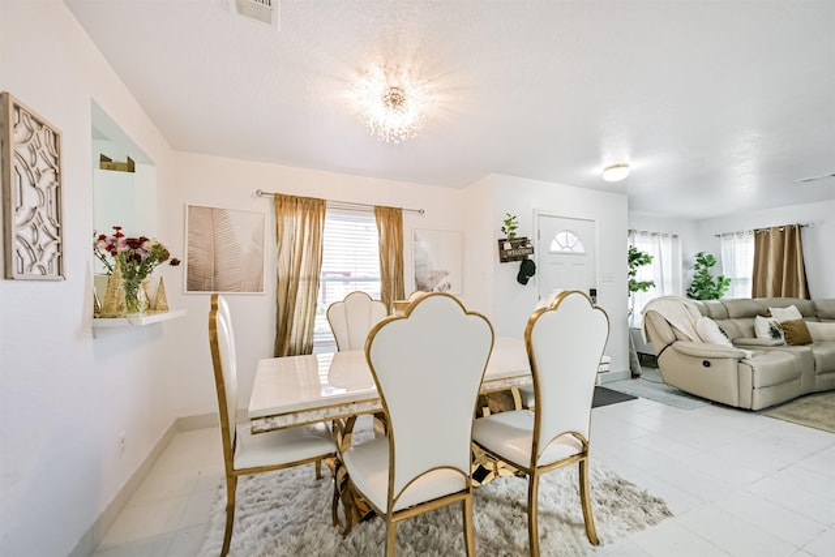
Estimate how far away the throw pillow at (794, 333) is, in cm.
388.3
